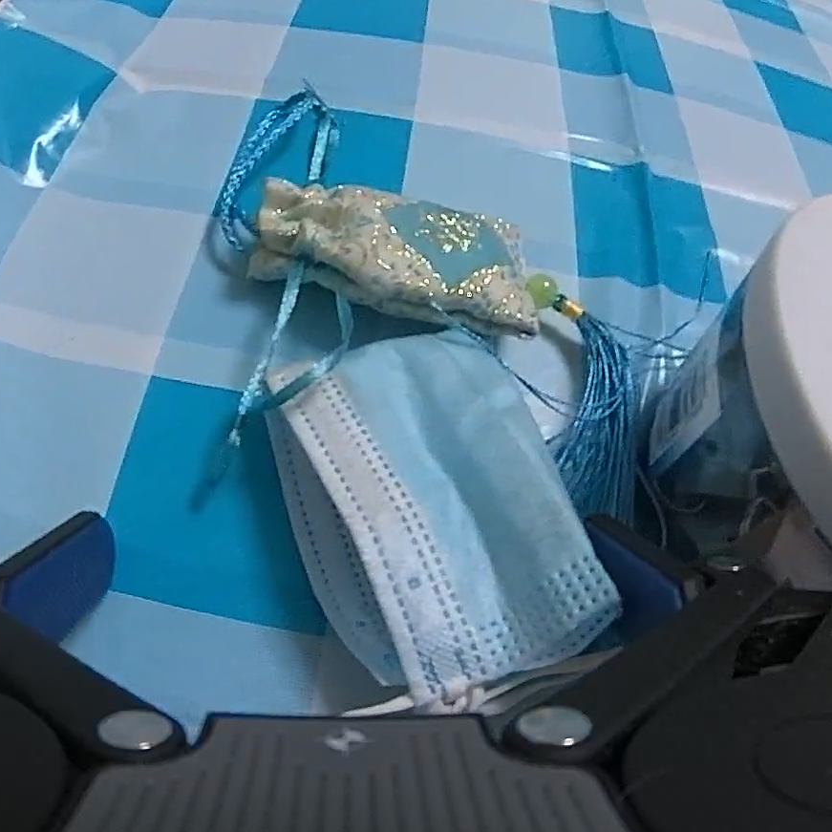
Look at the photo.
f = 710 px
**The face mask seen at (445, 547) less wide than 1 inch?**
no

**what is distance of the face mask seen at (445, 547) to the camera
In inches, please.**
5.0 inches

